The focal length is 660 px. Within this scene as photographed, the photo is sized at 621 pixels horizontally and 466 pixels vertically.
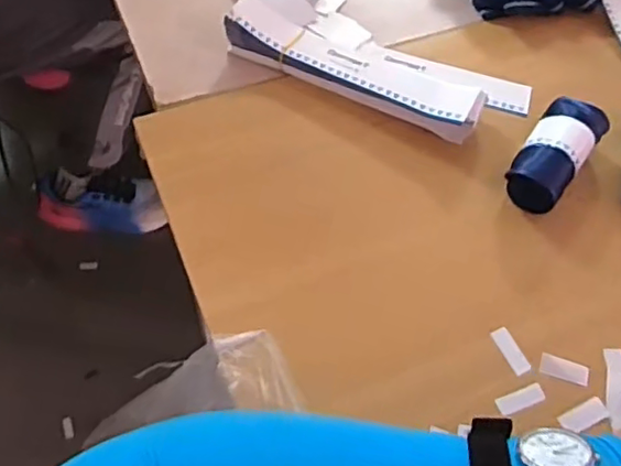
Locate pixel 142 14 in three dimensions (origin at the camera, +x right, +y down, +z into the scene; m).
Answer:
(-0.148, -0.193, 0.585)

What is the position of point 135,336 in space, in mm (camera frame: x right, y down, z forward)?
(-321, 190, 1221)

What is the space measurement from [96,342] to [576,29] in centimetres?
96.9

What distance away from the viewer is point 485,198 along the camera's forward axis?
1.705 feet

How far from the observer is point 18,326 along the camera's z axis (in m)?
1.23

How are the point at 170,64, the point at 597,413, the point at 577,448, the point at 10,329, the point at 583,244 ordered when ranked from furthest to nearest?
the point at 10,329
the point at 170,64
the point at 583,244
the point at 597,413
the point at 577,448

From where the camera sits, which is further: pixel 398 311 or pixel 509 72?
pixel 509 72

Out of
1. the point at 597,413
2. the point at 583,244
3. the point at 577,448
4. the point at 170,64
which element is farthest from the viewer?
the point at 170,64

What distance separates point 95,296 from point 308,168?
85.1 cm

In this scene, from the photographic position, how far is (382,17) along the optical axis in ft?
2.02

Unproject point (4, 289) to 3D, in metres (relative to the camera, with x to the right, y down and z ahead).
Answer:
(-0.574, 0.105, 1.248)

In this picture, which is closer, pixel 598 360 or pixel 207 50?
pixel 598 360

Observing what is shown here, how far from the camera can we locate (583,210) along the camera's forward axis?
1.708 feet

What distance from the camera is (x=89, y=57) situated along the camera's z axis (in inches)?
40.28

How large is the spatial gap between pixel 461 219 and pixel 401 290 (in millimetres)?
77

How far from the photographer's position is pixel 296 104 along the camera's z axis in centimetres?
55.0

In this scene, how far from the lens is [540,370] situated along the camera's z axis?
45.8 cm

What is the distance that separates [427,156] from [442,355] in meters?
0.17

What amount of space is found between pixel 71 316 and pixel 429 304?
942 millimetres

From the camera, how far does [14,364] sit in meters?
1.21

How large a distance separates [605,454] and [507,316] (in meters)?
0.15

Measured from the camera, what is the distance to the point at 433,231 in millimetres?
496

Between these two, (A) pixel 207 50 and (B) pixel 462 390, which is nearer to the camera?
(B) pixel 462 390
